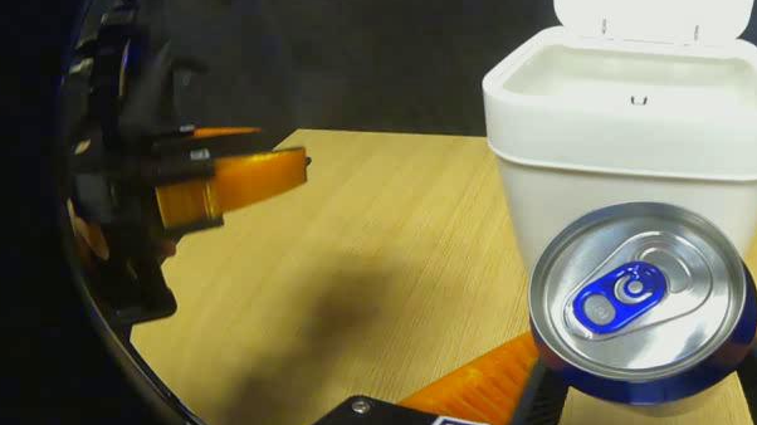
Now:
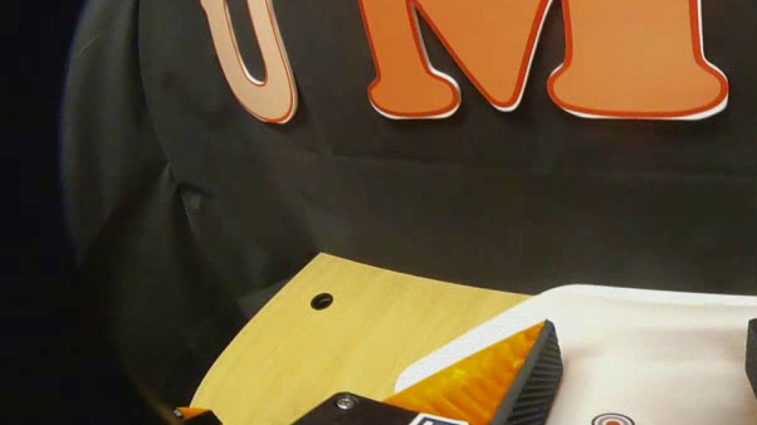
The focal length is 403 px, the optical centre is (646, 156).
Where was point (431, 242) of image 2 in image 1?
[427, 78]
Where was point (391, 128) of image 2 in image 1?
out of view
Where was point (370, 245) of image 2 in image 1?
[360, 97]
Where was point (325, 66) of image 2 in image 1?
out of view
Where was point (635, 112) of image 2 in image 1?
out of view
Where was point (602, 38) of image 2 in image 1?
out of view
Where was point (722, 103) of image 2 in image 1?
out of view
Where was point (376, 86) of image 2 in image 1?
out of view
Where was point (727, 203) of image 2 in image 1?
hidden
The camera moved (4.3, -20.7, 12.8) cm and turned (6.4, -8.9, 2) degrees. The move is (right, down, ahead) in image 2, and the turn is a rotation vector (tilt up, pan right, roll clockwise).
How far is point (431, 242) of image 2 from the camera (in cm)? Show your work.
Match in image 1: (427, 78)
Lens distortion: too large to triangulate
Depth by eye ≈ 51.6 cm
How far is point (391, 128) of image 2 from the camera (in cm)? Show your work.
Match in image 1: out of view, so can't triangulate
Depth by eye ≈ 37.3 cm
